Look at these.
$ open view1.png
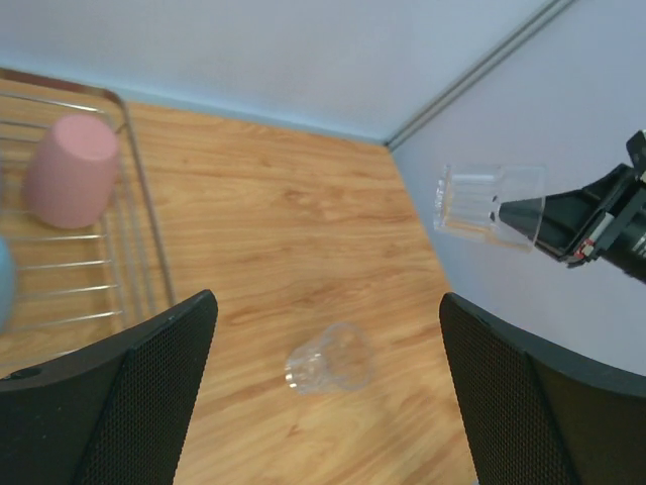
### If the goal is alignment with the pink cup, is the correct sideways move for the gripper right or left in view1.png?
Left

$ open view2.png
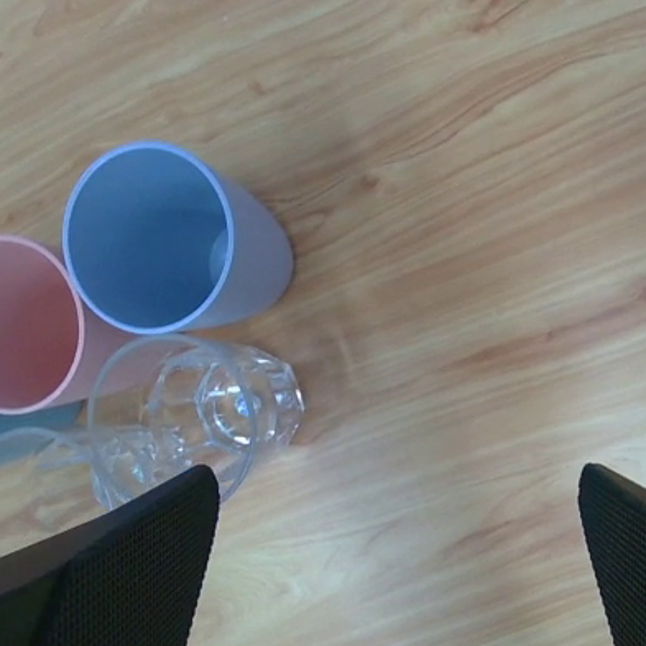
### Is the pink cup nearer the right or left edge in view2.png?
Left

